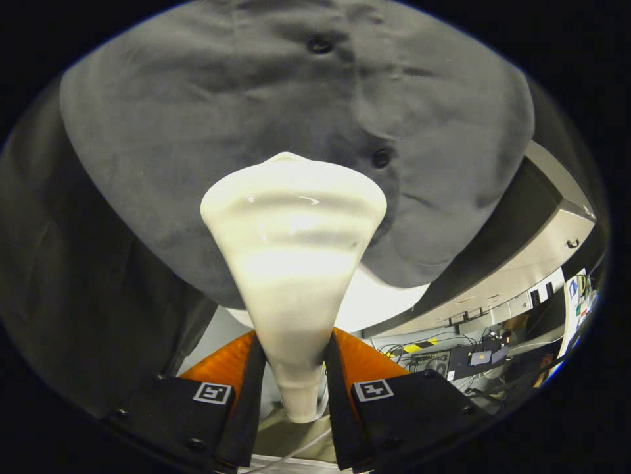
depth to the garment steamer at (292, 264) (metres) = 0.113
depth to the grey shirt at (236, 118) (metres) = 0.112
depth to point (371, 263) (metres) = 0.236
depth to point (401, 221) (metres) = 0.186
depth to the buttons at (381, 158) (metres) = 0.132
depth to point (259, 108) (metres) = 0.109
